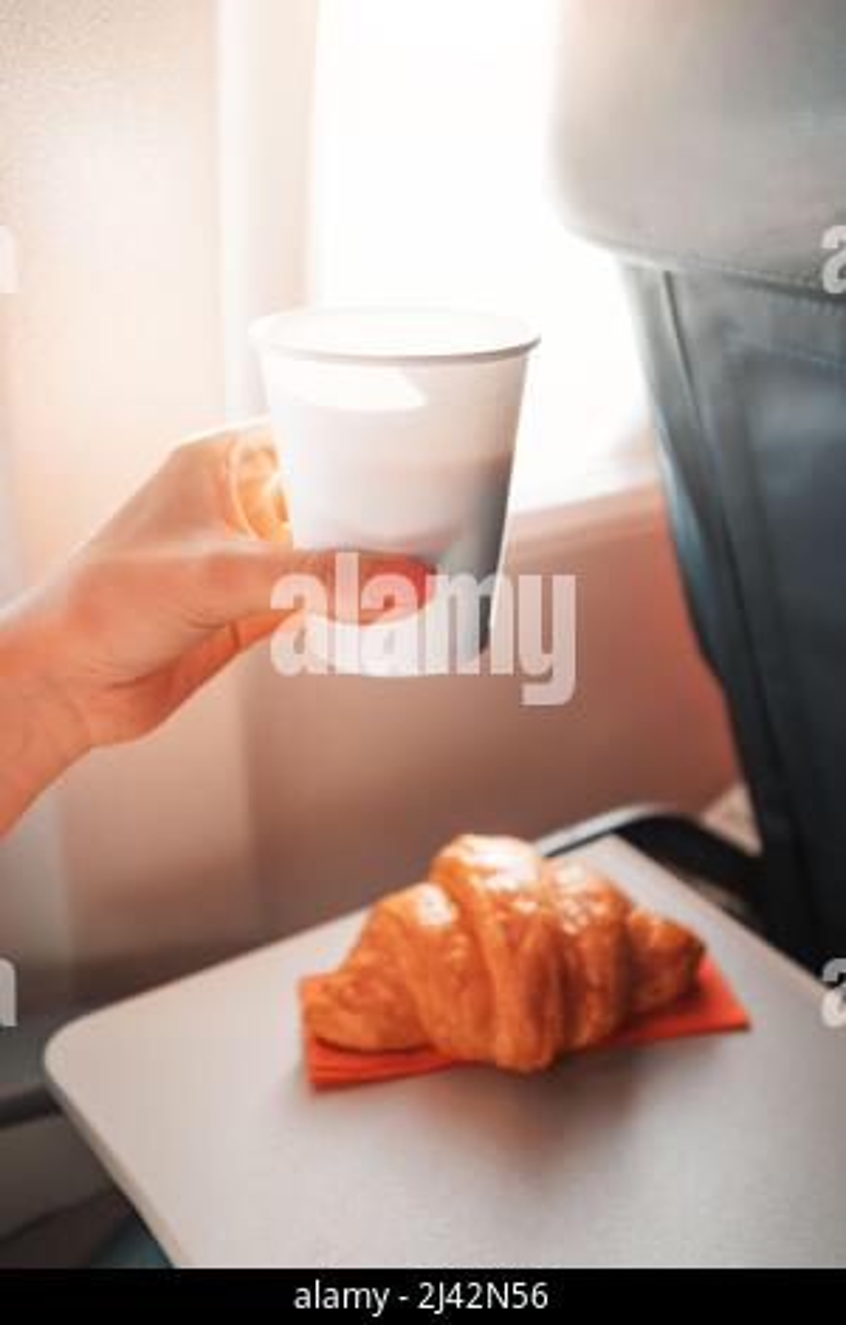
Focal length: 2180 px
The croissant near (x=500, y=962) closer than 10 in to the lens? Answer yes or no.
No
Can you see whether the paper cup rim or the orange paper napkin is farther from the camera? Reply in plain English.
The orange paper napkin, I'd say.
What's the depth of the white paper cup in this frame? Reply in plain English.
Approximately 22.6 in.
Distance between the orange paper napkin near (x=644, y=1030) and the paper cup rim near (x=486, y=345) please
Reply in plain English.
Looks like 10.2 in.
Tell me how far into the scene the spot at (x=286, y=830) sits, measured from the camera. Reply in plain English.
Somewhere near 36.0 in.
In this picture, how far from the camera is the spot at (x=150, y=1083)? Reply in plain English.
Roughly 28.7 in.
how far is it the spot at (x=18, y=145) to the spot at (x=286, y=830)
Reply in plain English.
About 12.6 in, straight-line.
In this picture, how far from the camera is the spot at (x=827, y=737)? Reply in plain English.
About 30.6 in from the camera.
